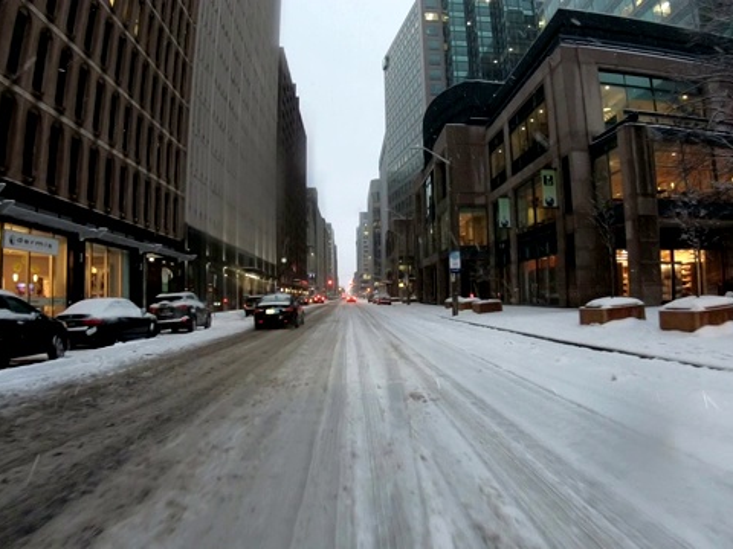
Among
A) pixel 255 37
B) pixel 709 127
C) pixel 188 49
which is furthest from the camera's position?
pixel 255 37

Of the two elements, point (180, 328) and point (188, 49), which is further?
point (188, 49)

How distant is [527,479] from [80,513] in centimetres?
289

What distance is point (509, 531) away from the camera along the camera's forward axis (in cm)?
249

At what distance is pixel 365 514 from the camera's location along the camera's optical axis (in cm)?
274

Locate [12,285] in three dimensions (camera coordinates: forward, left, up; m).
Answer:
(19.66, 14.71, -0.48)

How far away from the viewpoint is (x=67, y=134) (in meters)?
22.6

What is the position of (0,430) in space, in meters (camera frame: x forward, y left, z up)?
(4.99, 3.86, -1.66)

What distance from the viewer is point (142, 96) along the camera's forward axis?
102ft

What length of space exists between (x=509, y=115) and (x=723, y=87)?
25.9 m

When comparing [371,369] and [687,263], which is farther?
[687,263]

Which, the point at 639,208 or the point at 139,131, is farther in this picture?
the point at 139,131

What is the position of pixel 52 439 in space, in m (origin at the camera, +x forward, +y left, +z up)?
(4.58, 3.05, -1.62)

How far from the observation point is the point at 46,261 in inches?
855

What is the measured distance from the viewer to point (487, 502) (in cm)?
286

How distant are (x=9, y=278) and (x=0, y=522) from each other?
69.0 ft

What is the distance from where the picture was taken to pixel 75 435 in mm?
4711

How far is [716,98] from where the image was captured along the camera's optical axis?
38.1ft

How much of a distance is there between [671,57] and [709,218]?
11.8 m

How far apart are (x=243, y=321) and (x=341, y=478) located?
26.6 m

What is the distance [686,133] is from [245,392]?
1509 cm

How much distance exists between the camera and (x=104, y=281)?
26601mm

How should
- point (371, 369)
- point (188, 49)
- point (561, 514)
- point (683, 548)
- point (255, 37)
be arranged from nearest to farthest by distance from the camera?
point (683, 548)
point (561, 514)
point (371, 369)
point (188, 49)
point (255, 37)
